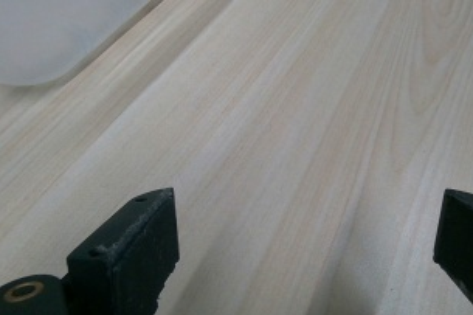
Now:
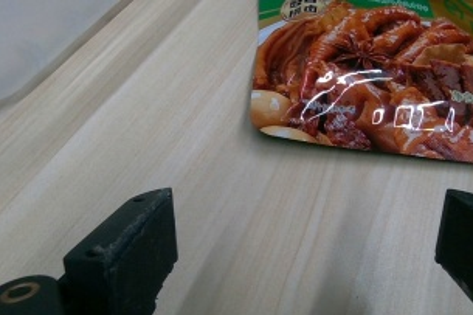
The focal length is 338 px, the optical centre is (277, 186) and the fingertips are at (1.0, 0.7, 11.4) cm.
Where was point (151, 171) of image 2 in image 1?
[190, 157]
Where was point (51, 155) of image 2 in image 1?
[95, 137]
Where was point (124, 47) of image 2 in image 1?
[165, 36]
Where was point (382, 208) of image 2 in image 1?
[416, 205]
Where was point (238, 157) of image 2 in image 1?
[276, 148]
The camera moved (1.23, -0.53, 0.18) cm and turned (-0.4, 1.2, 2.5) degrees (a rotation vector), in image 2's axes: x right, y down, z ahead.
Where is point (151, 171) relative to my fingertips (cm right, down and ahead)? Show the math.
In image 1: (190, 157)
Lens distortion: small
With the camera's turn undone = (190, 157) rotated by (0.4, -1.2, -2.5) degrees = (181, 158)
Disparity in x = 181 - 151 = 30 px
Pixels from centre = 181 - 277 = -96 px
Depth = (focal length · move right - pixels from centre · move ahead) / disparity = (338 · 1.23 - (-96) · 0.18) / 30 = (415.74 - (-17.28)) / 30 = 433.02 / 30 = 14.4 cm
Right of the camera = (x - centre x) · depth / focal length = (151 - 277) · 14.4 / 338 = -5.4 cm
Down from the camera = (y - centre y) · depth / focal length = (171 - 186) · 14.4 / 338 = -0.6 cm
From the fingertips = (right, down, depth) - fingertips = (-5.4, -0.6, 14.4) - (1.0, 0.7, 11.4) = (-6.4, -1.3, 3.0) cm
Would closing now pinch that exact spot? no
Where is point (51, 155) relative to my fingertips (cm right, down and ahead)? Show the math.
In image 1: (95, 137)
Lens distortion: small
With the camera's turn undone = (95, 137) rotated by (0.4, -1.2, -2.5) degrees = (84, 142)
Disparity in x = 84 - 51 = 33 px
Pixels from centre = 84 - 277 = -193 px
Depth = (focal length · move right - pixels from centre · move ahead) / disparity = (338 · 1.23 - (-193) · 0.18) / 33 = (415.74 - (-34.74)) / 33 = 450.48 / 33 = 13.7 cm
Right of the camera = (x - centre x) · depth / focal length = (51 - 277) · 13.7 / 338 = -9.2 cm
Down from the camera = (y - centre y) · depth / focal length = (155 - 186) · 13.7 / 338 = -1.3 cm
From the fingertips = (right, down, depth) - fingertips = (-9.2, -1.3, 13.7) - (1.0, 0.7, 11.4) = (-10.2, -2.0, 2.3) cm
Would closing now pinch that exact spot? no
